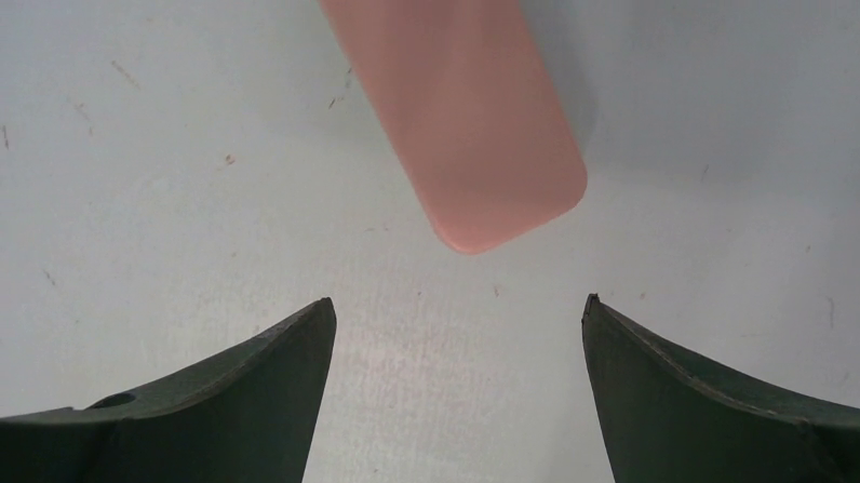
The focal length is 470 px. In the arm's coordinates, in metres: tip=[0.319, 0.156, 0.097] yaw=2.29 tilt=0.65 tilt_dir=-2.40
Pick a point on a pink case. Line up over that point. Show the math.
Pink case: at (446, 64)
Going straight down, the gripper lands at: (460, 251)
Gap right in the image ≈ -0.006 m
Gap up in the image ≈ 0.083 m
Image right, in the arm's axes = (cos(yaw), sin(yaw)) = (cos(2.29), sin(2.29)) = (-0.659, 0.752)
Image up, in the arm's axes = (-sin(yaw), cos(yaw)) = (-0.752, -0.659)
Move = gap right × image right + gap up × image up = -0.006 × (-0.659, 0.752) + 0.083 × (-0.752, -0.659) = (-0.058, -0.059) m
Goal = tip + move = (0.319, 0.156) + (-0.058, -0.059) = (0.261, 0.097) m
Distance to move = √((-0.058)² + (-0.059)²) = 0.083 m
Lined up before moving (within 0.02 m)? 0.083 ≥ 0.02, so no
